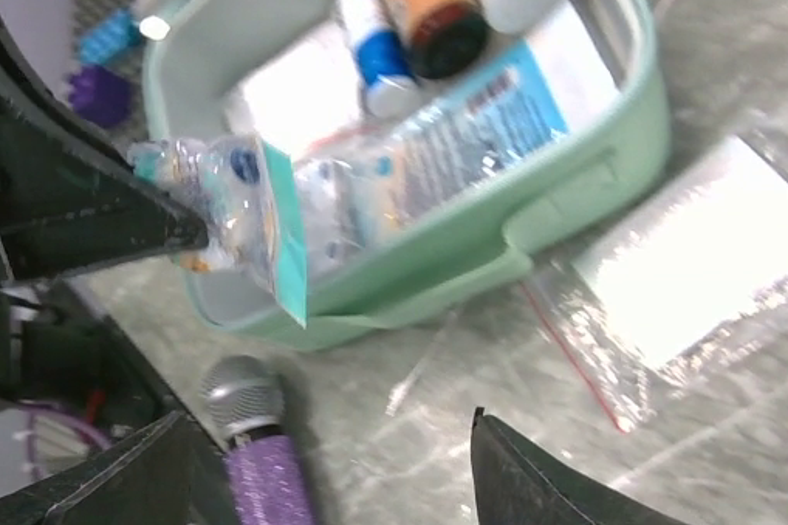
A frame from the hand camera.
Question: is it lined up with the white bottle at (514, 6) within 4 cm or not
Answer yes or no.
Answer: No

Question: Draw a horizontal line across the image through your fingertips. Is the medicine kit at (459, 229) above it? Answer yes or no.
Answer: Yes.

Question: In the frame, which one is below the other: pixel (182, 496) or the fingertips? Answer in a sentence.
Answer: Pixel (182, 496) appears below the fingertips in the frame.

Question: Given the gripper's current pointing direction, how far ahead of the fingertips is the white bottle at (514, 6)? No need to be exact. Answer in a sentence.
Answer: The remaining forward travel before the fingers are even with the white bottle at (514, 6) is 25 cm.

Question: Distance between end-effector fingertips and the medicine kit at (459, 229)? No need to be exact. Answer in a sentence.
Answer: Distance from the claw tips to the medicine kit at (459, 229) is estimated at 15 cm.

